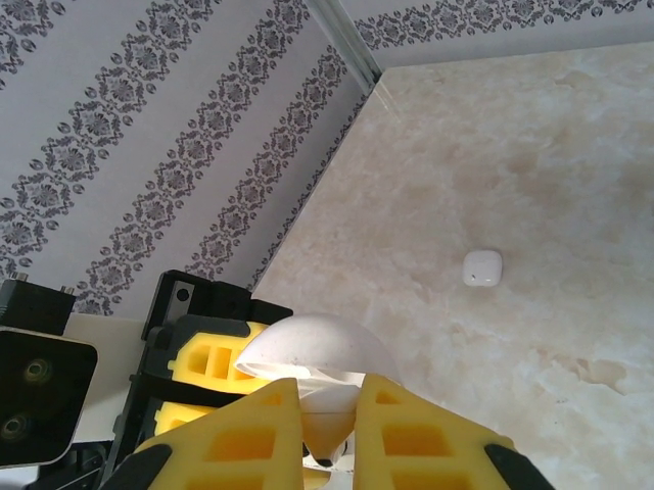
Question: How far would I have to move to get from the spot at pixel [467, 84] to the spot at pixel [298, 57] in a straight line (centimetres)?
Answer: approx. 31.2 cm

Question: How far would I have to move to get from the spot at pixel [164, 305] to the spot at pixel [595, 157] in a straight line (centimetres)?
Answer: approx. 51.2 cm

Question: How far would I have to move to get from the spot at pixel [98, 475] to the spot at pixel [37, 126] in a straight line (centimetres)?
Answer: approx. 46.6 cm

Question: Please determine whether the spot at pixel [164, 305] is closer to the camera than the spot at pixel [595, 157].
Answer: yep

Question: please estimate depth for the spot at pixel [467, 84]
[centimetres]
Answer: approx. 66.1 cm

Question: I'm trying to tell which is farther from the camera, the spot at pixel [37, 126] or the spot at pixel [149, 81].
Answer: the spot at pixel [149, 81]

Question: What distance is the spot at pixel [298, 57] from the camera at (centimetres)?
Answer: approx. 75.3 cm

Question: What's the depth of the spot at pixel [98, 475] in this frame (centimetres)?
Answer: approx. 24.2 cm

